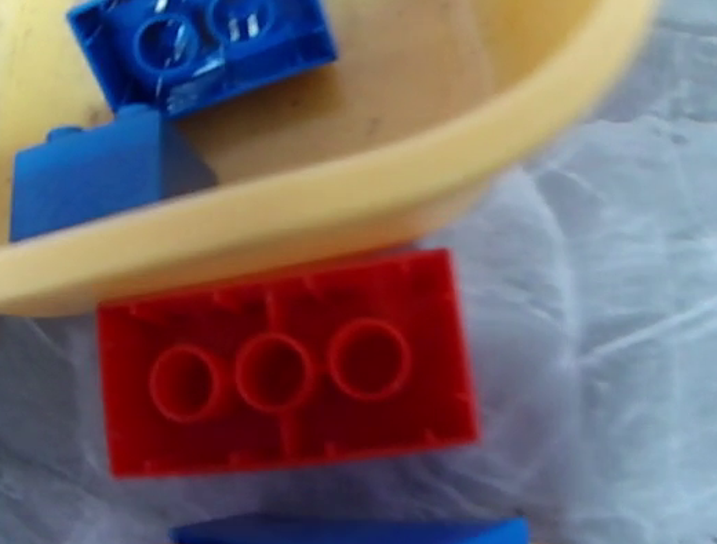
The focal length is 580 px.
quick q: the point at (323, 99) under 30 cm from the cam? yes
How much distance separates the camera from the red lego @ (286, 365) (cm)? 9.6 cm
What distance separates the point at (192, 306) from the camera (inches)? 3.8 in
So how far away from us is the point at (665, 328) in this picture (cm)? 10.9 cm
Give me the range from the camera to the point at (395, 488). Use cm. 10.8 cm
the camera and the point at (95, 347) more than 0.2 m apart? no
